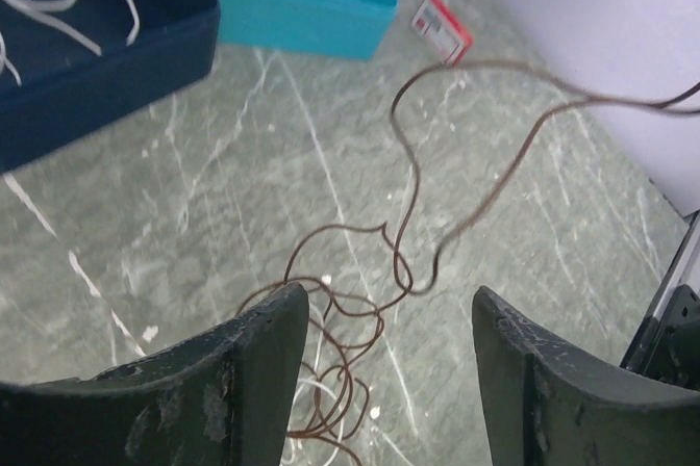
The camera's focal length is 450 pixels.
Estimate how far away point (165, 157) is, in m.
0.300
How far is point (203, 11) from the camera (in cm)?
32.1
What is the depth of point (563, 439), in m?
0.064
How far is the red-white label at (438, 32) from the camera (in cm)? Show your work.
Real span: about 3.7 cm
Edge pixels: (428, 42), (454, 18)
Apparent span = sqrt((454 - 428)^2 + (42 - 18)^2) = 35 px
Distance from the camera = focal length * real span / apparent span = 450 * 3.7 / 35 = 47.6 cm
